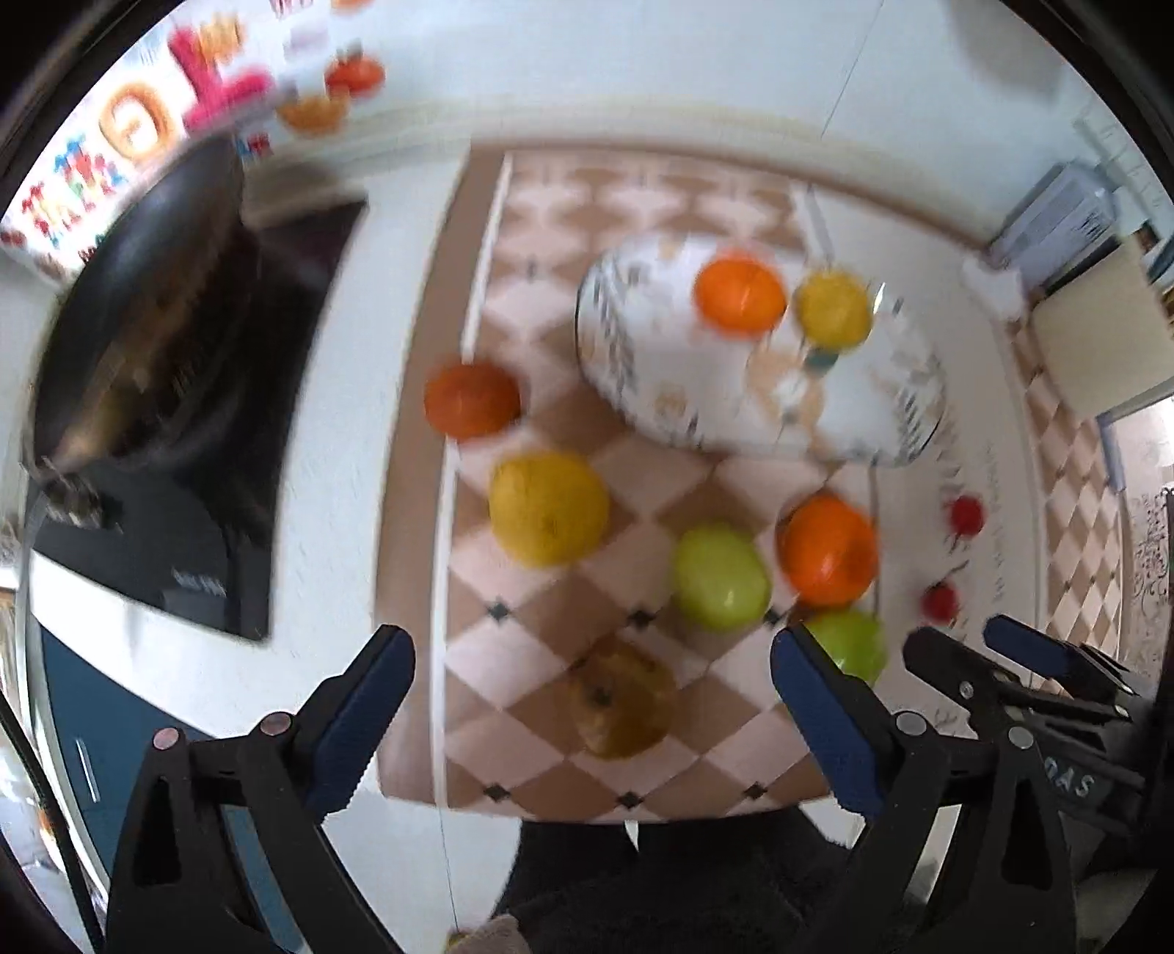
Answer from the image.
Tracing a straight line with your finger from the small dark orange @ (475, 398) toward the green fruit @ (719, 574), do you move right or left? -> right
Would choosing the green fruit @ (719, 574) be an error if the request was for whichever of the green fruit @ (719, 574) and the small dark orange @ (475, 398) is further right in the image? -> no
